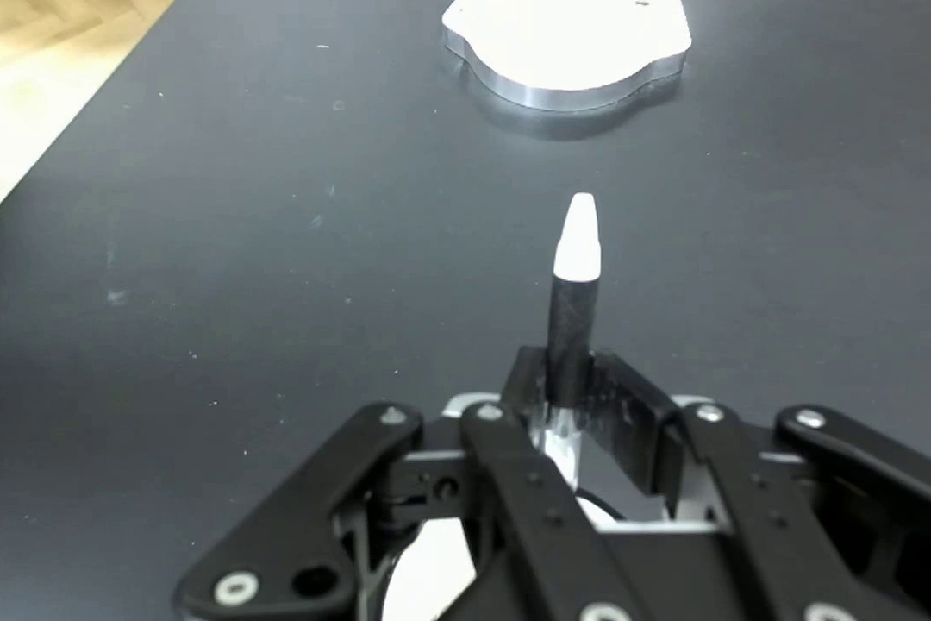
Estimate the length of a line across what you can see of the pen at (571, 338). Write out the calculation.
Real size: about 1.0 cm
Opposite edges: (548, 336), (589, 341)
Size in the image = sqrt((589 - 548)^2 + (341 - 336)^2) = 41 px
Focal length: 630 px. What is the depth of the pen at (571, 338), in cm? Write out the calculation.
Distance = focal length * real size / size in the image = 630 * 1.0 / 41 = 15.4 cm
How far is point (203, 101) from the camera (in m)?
0.48
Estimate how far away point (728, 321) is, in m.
0.36
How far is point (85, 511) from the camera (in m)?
0.31
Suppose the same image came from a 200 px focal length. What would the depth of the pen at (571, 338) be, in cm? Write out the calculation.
Distance = focal length * real size / size in the image = 200 * 1.0 / 41 = 4.9 cm
